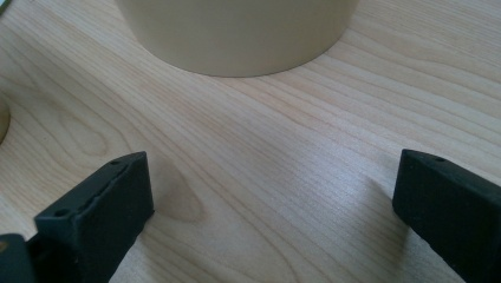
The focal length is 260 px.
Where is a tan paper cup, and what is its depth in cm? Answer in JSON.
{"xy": [220, 38], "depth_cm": 10.4}
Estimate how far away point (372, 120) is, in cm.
11.4
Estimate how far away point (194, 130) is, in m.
0.112
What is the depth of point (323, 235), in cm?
9.2
